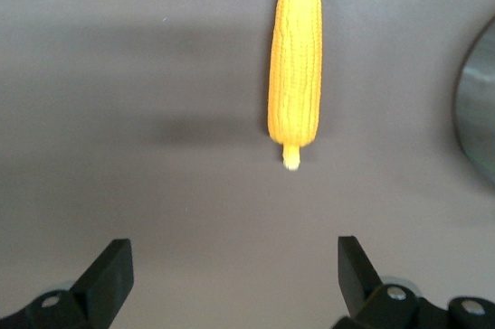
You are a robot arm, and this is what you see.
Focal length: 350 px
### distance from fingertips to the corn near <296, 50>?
191 millimeters.

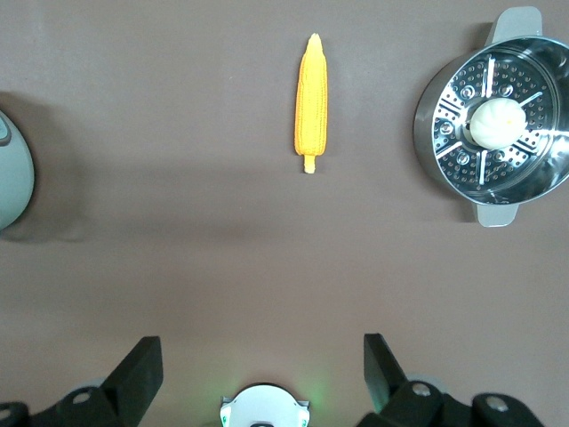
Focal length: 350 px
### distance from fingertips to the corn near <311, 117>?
423 millimeters.

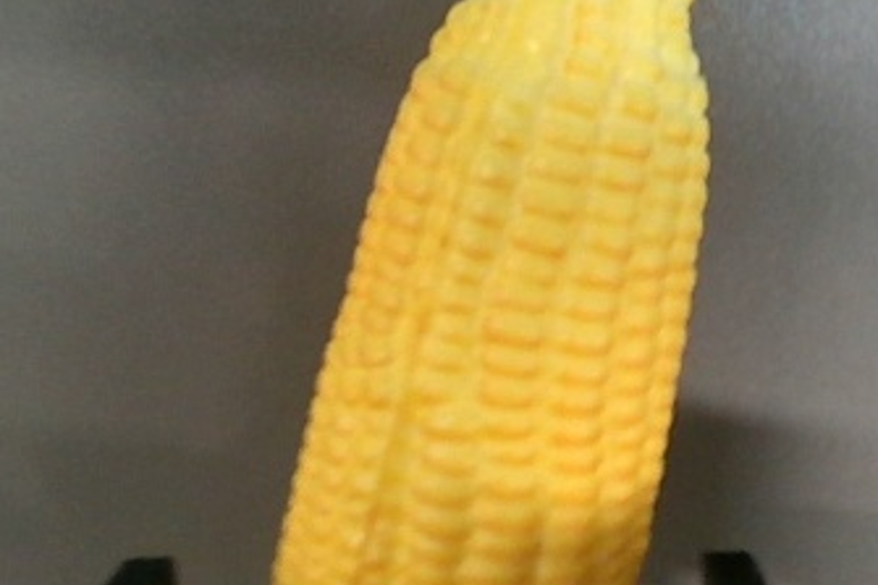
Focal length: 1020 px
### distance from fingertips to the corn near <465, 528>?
53 millimeters.

